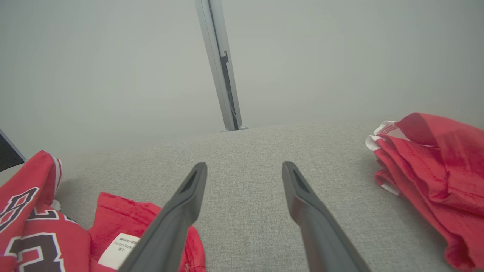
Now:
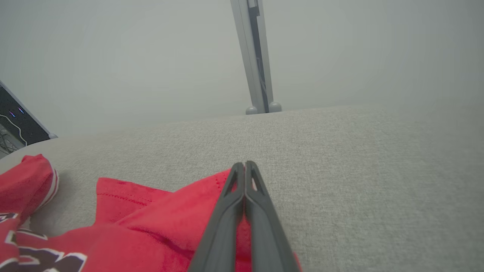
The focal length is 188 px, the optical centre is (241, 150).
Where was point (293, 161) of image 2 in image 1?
[251, 153]
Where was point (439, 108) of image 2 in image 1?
[340, 122]
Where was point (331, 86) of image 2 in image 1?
[285, 113]
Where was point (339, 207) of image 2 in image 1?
[275, 171]
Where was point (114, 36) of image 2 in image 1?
[107, 72]
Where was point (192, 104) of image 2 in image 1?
[173, 128]
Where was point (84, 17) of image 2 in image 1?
[81, 56]
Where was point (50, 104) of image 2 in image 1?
[32, 130]
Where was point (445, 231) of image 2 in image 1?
[325, 175]
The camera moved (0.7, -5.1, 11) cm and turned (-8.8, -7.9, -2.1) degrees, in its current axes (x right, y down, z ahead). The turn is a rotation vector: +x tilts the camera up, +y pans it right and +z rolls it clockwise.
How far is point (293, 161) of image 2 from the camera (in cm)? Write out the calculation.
Same point in image 1: (251, 153)
Lens distortion: small
Without the rotation = (251, 153) rotated by (8.8, 7.9, 2.1) degrees = (278, 125)
Parallax in y = 125 - 161 = -36 px
Pixels from centre = 125 - 150 = -25 px
Depth = (focal length * move down - pixels from centre * move ahead) / parallax = (188 * (-5.1) - (-25) * 11) / (-36) = (-958.8 - (-275)) / (-36) = -683.8 / (-36) = 19.0 cm
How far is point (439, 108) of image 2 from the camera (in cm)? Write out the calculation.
Same point in image 1: (340, 122)
Lens distortion: too large to triangulate
Estimated depth ≈ 21.7 cm
